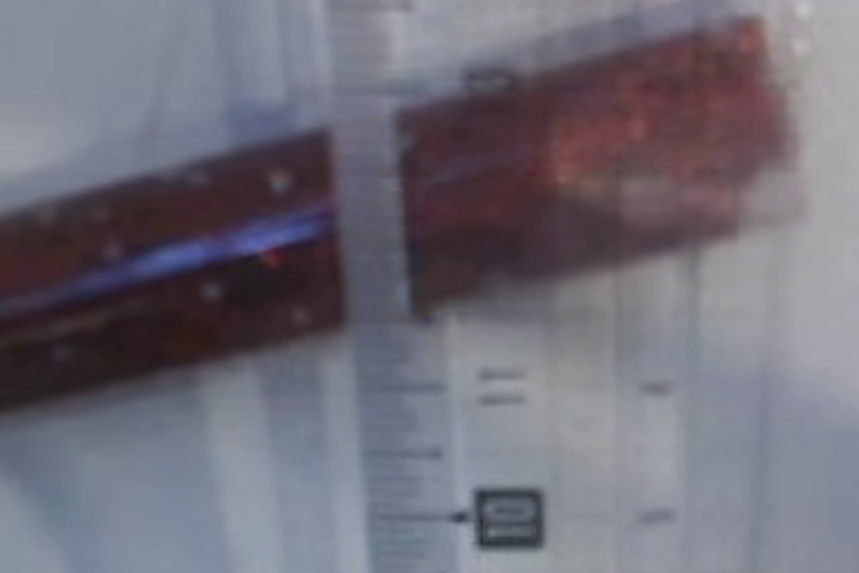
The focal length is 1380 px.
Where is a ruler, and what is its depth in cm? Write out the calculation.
Location: (562, 439)
Edge pixels: (370, 497), (763, 489)
Apparent size = sqrt((763 - 370)^2 + (497 - 489)^2) = 393 px
Real size: about 3.1 cm
Distance = focal length * real size / apparent size = 1380 * 3.1 / 393 = 10.9 cm
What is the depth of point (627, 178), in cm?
9.0
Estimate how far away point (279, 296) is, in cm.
9.4
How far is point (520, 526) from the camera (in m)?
0.10
